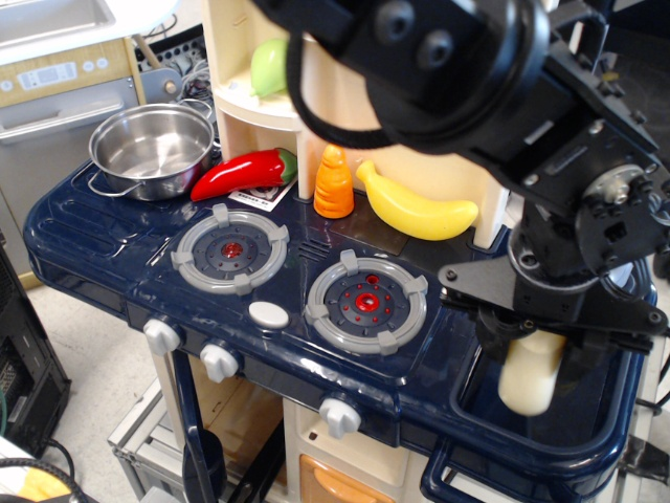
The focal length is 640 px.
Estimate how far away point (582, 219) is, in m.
0.203
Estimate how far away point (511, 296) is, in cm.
30.1
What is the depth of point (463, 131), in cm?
14.6
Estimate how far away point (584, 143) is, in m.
0.178
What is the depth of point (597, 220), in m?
0.205
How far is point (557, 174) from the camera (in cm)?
18.6
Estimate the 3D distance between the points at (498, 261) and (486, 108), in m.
0.179
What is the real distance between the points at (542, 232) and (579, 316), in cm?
7.0
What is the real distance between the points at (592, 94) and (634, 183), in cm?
4.4
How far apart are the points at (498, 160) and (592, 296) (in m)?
0.138
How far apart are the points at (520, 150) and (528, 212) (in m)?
0.068
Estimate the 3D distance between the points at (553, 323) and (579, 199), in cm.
10.6
